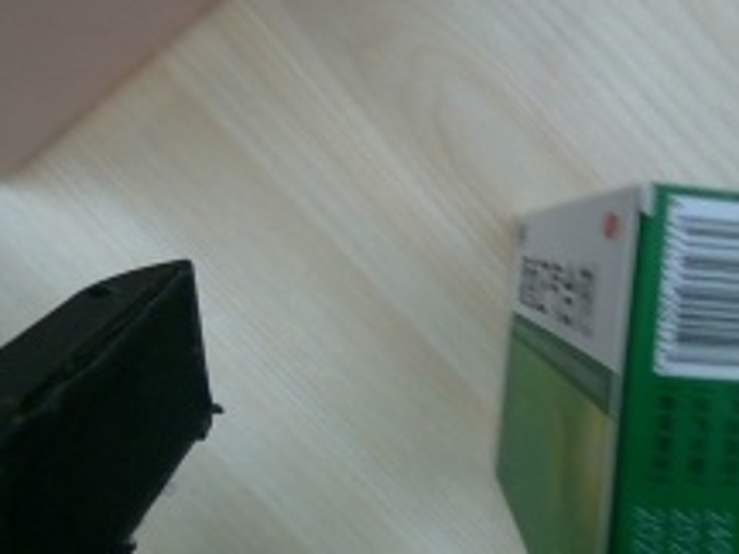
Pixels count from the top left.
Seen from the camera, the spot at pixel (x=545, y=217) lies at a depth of 8.2 in.
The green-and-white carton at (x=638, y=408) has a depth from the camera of 4.9 in.
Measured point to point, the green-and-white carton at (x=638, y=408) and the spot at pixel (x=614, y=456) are 0.4 in apart.
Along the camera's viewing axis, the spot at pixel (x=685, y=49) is 10.0 in out.
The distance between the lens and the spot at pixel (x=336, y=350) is 10.6 in.
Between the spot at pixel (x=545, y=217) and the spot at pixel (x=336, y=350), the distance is 3.8 in.
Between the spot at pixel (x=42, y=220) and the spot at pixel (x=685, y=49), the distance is 9.3 in.
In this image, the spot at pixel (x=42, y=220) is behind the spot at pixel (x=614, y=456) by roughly 5.9 in.
